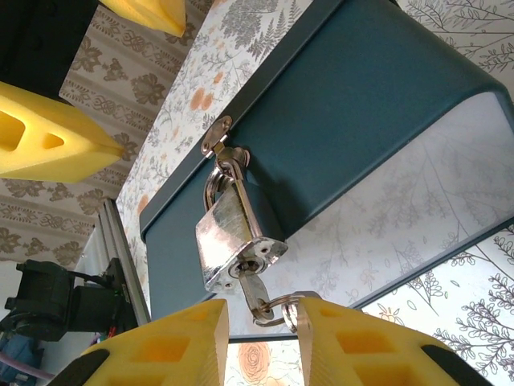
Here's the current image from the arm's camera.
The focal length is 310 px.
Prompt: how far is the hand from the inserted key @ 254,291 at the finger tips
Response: roughly 0.007 m

